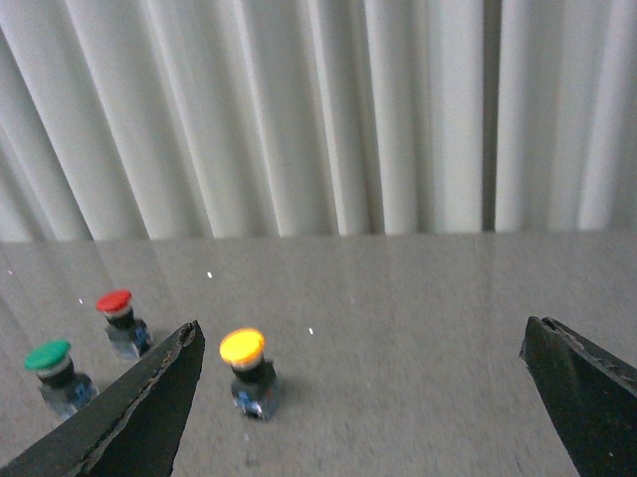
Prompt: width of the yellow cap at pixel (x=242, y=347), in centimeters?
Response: About 3.7 cm, judging by the image.

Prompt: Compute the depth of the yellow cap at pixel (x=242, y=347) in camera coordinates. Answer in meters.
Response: Approximately 0.331 m.

